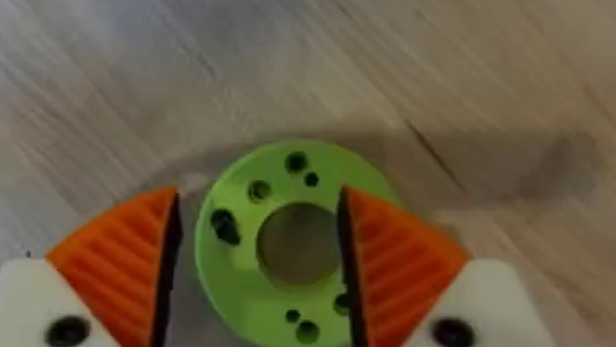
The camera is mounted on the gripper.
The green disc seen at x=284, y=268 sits 25.2 centimeters from the camera.
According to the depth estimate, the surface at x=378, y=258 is 17.6 centimeters from the camera.
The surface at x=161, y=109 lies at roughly 25.6 centimeters from the camera.
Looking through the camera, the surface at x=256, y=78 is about 25.9 centimeters away.
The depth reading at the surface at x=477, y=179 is 26.4 centimeters.
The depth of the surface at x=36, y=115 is 25.3 centimeters.
